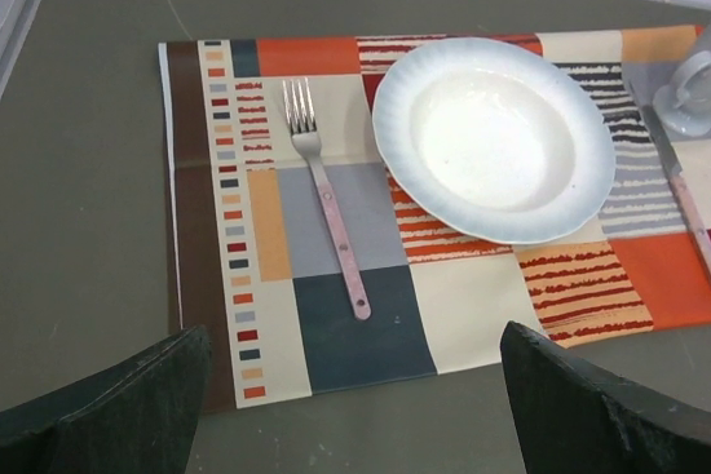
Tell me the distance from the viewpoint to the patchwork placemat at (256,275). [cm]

Maybe 38.0 cm.

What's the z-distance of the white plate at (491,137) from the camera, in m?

The camera is 0.448 m from the white plate at (491,137).

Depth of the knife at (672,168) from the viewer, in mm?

It's about 478 mm away.

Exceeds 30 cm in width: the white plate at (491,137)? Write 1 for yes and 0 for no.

0

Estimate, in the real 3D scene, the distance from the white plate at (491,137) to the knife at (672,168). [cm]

Looks like 18.6 cm.

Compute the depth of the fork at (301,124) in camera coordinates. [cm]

Approximately 43.6 cm.

